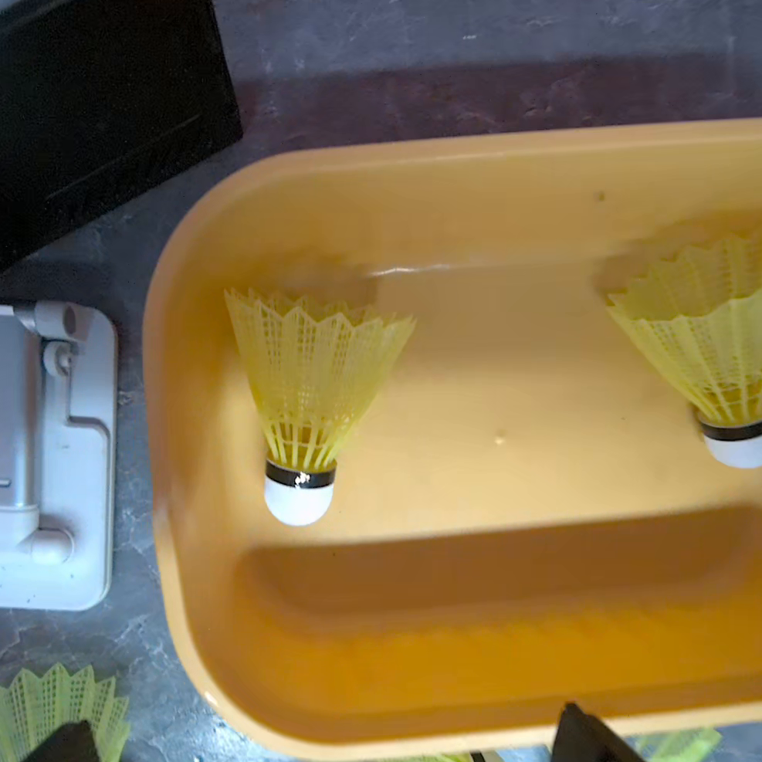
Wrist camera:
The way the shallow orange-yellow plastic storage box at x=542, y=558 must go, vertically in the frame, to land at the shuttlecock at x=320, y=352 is up.
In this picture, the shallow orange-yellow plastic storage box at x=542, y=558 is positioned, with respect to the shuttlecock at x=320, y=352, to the right.
